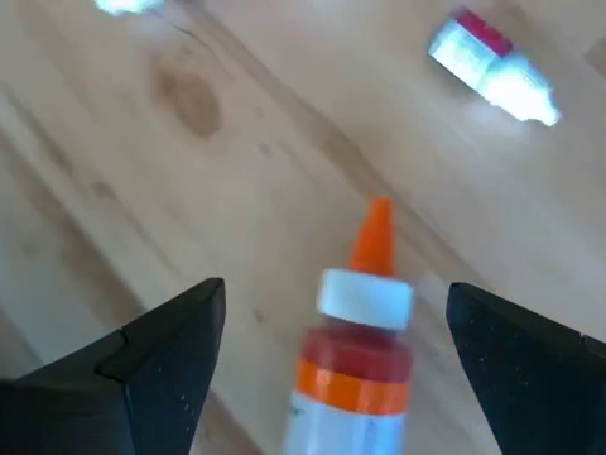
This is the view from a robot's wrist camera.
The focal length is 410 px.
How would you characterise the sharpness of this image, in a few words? Soft and somewhat blurry.
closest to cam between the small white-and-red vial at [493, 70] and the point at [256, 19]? small white-and-red vial at [493, 70]
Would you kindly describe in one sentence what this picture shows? A bottle with a pointed orange tip, a white collar and red, orange and white sections lies on a light wooden surface between two black gripper fingers, with a small shiny white-and-red object at the upper right.
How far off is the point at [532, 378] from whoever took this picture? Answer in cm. 7.4
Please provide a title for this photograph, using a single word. Bottle
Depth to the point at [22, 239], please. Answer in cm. 15.9
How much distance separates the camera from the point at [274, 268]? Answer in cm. 14.8
